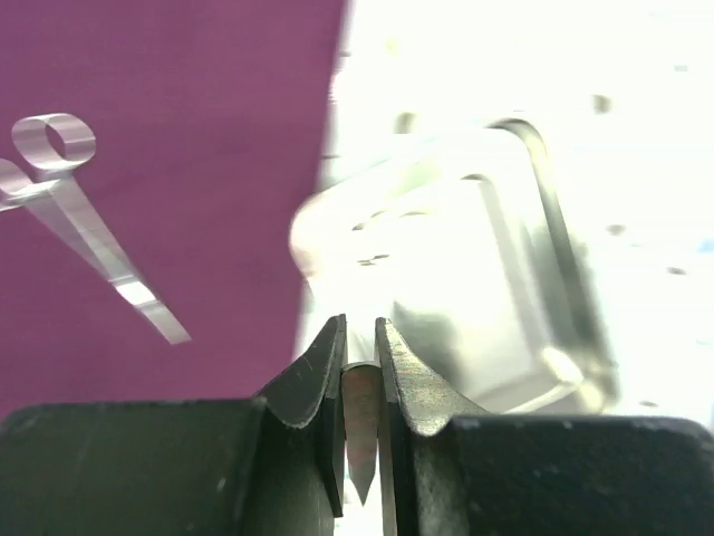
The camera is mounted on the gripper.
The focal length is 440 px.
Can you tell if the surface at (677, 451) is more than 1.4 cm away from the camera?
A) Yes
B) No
A)

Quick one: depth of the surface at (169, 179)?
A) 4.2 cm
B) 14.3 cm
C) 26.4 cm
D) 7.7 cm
C)

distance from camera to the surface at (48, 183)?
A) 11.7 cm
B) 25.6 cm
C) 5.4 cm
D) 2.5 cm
B)

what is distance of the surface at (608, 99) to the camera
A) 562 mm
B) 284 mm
B)

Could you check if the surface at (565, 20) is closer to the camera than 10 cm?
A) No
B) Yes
A)

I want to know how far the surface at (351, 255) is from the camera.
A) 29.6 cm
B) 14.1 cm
A)

